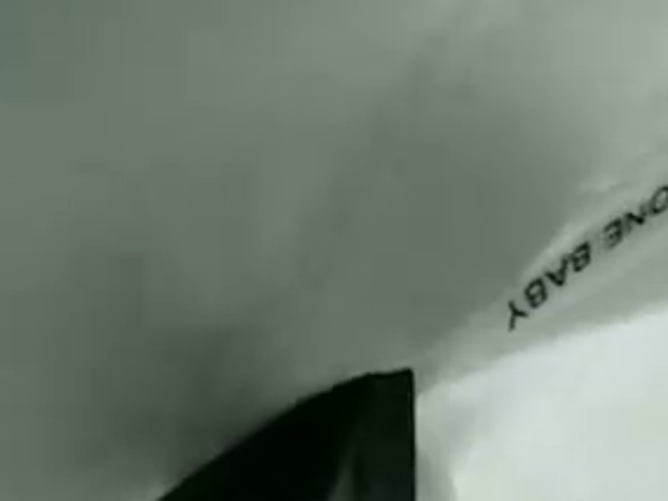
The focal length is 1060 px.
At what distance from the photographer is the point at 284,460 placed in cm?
13.2

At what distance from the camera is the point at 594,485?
168 millimetres

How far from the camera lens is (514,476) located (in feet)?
0.56

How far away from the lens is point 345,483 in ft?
0.43

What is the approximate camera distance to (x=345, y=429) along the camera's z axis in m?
0.14
